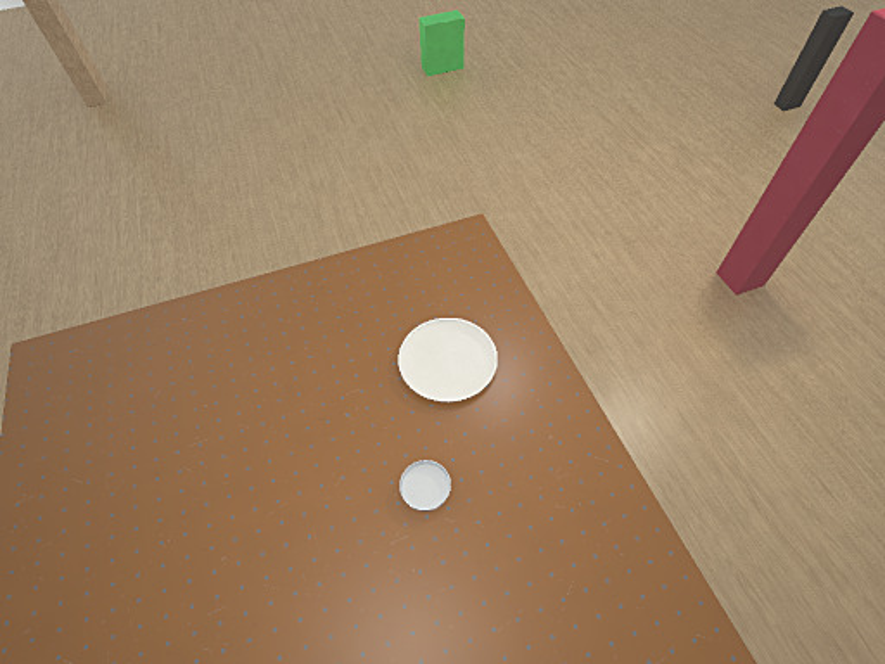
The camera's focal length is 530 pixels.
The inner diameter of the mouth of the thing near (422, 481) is 8.0 cm.
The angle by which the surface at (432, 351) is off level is 0 degrees.
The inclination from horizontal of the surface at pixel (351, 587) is 0 degrees.
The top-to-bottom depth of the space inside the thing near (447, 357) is 1.1 cm.
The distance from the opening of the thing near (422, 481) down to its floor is 1.2 cm.
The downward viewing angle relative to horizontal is 55 degrees.
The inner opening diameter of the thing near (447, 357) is 17.8 cm.
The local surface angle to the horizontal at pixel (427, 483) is 0 degrees.
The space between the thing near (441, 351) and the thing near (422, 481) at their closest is 11.3 cm.
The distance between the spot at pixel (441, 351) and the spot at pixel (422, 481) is 25.7 cm.
